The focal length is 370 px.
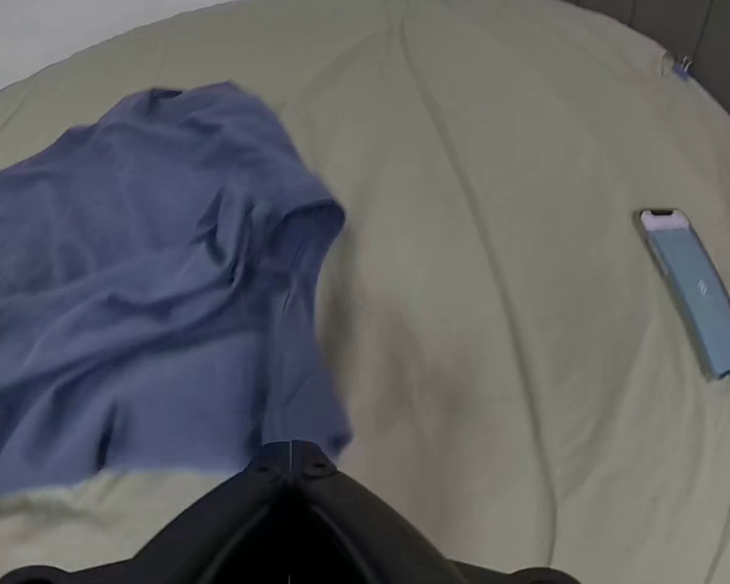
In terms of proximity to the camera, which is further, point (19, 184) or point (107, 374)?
point (19, 184)

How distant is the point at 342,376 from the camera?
7.28 inches

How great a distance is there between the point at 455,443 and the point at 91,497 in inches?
7.51

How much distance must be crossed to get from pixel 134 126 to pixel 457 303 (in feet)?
0.98

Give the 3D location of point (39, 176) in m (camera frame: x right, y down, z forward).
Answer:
(-0.319, -0.120, 0.259)

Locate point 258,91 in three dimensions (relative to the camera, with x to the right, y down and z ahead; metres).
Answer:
(-0.102, -0.209, 0.337)

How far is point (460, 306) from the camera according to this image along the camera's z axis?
0.21 metres

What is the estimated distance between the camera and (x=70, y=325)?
163 mm

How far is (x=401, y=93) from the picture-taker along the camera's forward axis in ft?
1.07

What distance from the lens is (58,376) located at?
151mm

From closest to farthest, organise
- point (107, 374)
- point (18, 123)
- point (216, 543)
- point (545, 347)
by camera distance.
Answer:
point (216, 543) → point (107, 374) → point (545, 347) → point (18, 123)

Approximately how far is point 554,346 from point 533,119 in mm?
225

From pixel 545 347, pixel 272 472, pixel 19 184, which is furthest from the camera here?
pixel 19 184

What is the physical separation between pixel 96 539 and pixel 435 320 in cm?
22.0

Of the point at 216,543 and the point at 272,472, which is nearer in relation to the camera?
the point at 216,543

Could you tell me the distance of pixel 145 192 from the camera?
0.781 feet

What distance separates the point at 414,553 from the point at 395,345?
0.449 ft

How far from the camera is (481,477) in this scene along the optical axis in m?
0.16

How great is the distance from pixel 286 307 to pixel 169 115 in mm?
226

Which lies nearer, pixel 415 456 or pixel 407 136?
pixel 415 456

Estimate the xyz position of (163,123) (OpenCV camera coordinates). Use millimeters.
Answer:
(-169, -149, 267)

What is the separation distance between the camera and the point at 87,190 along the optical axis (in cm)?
24.7

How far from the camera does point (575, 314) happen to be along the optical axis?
0.21 metres
